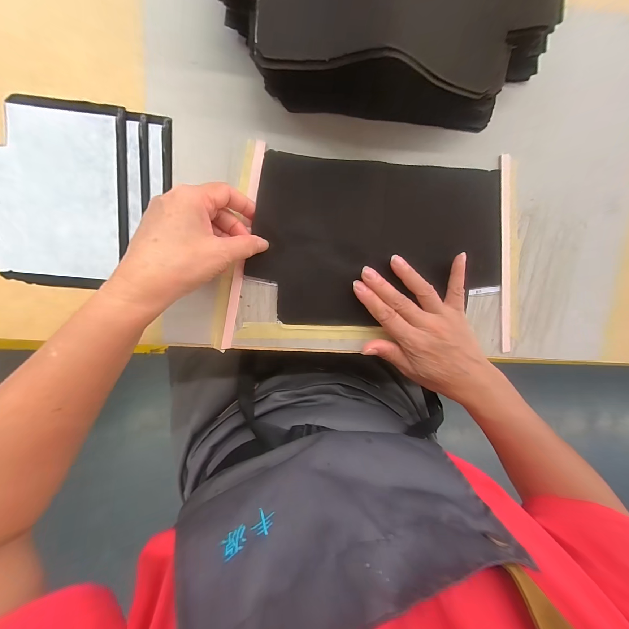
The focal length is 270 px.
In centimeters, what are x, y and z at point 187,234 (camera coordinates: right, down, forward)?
(-9.4, -5.9, 20.1)

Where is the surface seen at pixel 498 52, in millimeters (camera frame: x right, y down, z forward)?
(157, -223, 231)

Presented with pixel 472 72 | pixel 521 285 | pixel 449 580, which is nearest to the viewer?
pixel 449 580

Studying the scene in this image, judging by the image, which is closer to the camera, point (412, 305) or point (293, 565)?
point (293, 565)

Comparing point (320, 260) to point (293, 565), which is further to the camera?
point (320, 260)

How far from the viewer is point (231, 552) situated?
0.590 ft

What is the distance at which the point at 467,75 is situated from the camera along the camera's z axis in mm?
231

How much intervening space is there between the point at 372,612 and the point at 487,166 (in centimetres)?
38.4

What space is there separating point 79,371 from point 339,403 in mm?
267

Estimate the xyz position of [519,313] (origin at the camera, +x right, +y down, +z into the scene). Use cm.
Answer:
(23.9, -0.1, 31.6)

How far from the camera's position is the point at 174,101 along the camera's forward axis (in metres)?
0.260

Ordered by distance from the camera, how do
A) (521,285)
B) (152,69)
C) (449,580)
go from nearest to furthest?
(449,580), (152,69), (521,285)

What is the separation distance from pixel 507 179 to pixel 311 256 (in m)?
0.226

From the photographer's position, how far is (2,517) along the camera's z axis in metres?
0.172

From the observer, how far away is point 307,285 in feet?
0.980

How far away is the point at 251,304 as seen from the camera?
0.297 metres

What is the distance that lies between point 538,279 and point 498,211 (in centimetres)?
9.4

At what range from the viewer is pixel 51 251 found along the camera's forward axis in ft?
0.890

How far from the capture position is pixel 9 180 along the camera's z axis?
0.849 ft

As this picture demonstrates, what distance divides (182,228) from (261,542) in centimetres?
22.6

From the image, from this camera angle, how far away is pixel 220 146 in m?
0.271

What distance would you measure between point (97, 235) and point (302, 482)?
11.98 inches

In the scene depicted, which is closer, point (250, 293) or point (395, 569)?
point (395, 569)
